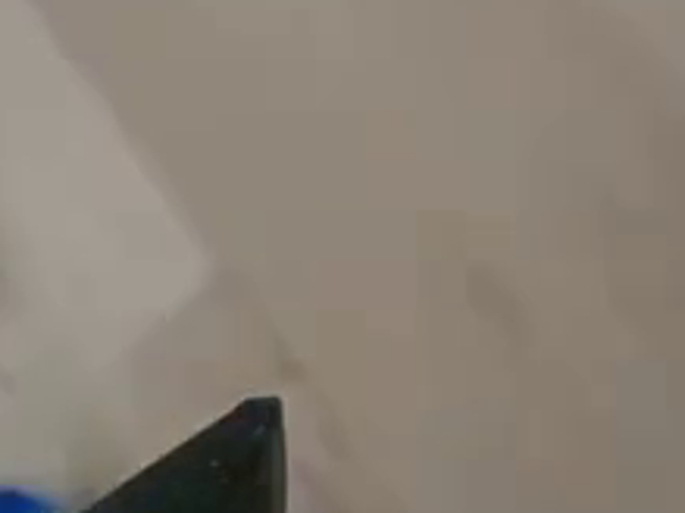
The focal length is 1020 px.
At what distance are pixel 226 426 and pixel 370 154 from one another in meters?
0.117

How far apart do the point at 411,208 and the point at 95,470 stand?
10.8 centimetres

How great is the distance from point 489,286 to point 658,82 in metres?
0.050

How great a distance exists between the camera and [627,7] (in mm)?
179

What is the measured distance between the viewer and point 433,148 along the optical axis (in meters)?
0.200

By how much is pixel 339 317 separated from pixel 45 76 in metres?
0.091

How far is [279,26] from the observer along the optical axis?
0.212 metres

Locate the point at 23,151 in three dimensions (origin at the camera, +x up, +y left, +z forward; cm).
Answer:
(2.5, 7.5, 24.8)

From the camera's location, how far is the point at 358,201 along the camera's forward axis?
209mm

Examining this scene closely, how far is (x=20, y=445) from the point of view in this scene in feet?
0.863

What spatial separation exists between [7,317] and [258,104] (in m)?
0.091

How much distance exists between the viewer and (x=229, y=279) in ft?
0.743

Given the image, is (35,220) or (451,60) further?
(35,220)

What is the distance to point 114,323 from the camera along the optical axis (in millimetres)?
243

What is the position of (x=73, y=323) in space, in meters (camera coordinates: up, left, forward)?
(-0.016, 0.064, 0.249)

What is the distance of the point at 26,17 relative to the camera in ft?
0.794

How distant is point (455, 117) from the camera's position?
19.7 centimetres

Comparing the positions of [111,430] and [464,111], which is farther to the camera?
[111,430]

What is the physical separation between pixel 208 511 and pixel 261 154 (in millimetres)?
147

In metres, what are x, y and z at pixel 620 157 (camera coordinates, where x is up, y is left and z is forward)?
(0.018, -0.051, 0.183)

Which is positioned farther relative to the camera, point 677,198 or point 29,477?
point 29,477
